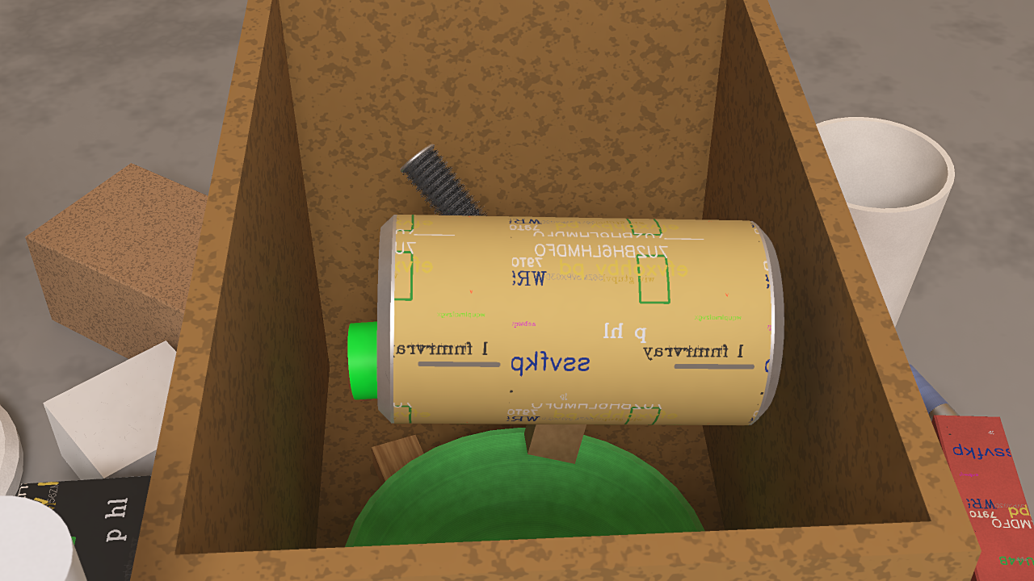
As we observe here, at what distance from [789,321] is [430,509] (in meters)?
0.19

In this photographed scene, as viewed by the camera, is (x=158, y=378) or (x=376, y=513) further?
(x=158, y=378)

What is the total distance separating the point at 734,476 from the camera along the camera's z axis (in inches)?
22.09

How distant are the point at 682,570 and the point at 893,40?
0.68 m

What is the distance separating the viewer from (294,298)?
0.54m

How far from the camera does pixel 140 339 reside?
25.82 inches

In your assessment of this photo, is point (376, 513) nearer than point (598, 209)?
Yes

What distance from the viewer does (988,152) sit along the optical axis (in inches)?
31.81

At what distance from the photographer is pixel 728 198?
0.55m

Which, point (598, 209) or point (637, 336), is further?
point (598, 209)

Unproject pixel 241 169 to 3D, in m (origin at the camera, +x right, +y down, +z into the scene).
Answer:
(-0.089, -0.039, 0.428)

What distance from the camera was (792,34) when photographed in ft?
3.00

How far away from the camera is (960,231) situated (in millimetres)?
750

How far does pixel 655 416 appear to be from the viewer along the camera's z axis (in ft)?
1.34

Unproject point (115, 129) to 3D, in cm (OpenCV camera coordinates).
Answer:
(-25.2, -10.1, 83.0)

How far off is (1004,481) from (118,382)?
39.1 cm

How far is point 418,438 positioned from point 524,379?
0.25 m
